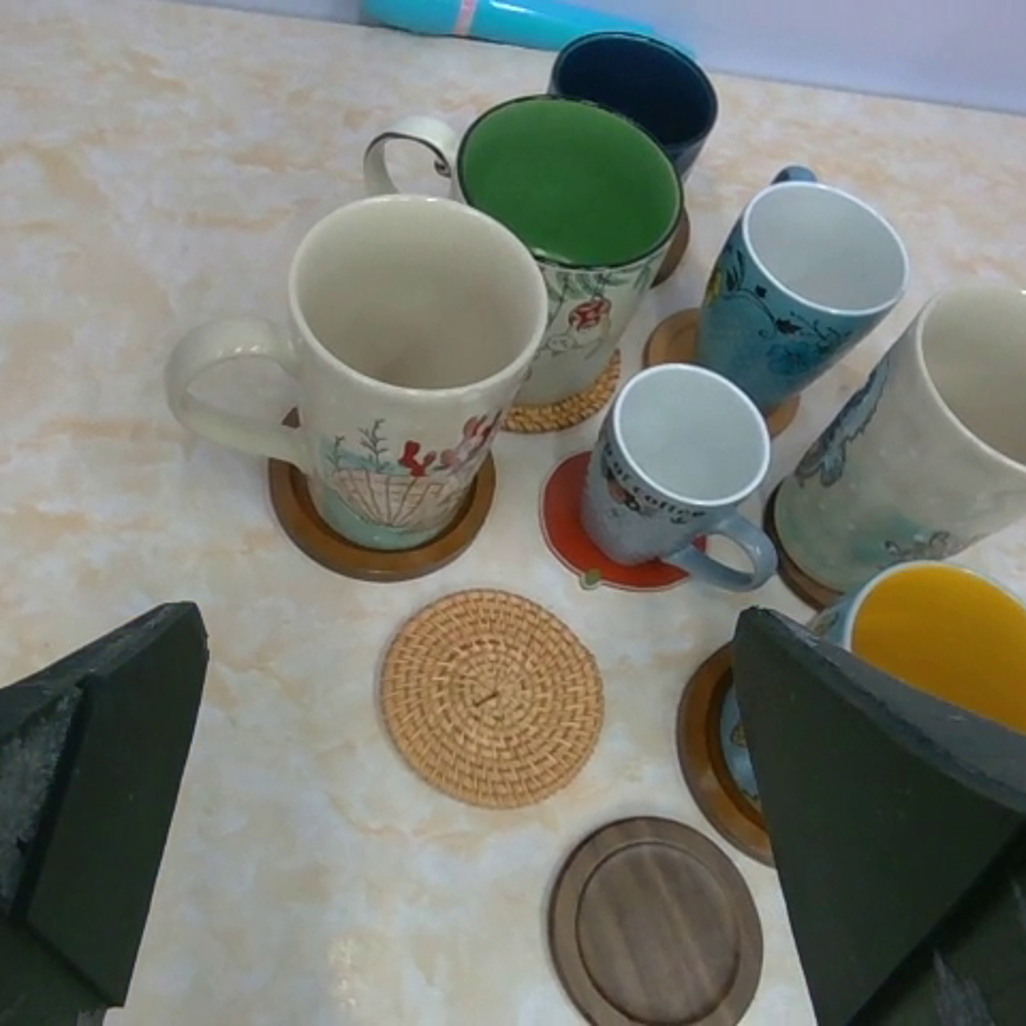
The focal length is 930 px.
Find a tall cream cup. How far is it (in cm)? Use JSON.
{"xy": [407, 343], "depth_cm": 39.8}
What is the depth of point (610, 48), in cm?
49.2
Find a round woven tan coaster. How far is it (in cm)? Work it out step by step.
Location: (492, 695)
Edge pixels: (409, 618), (572, 782)
Size in the image = √((572 - 409)² + (782 - 618)²) = 231 px
True size ≈ 10.1 cm
Distance = focal length × true size / size in the image = 930 × 10.1 / 231 = 40.7 cm
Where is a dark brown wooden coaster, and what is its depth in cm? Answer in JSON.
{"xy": [653, 920], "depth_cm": 37.6}
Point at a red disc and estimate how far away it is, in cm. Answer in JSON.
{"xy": [578, 546], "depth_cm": 45.3}
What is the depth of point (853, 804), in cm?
10.3
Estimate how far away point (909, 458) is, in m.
0.363
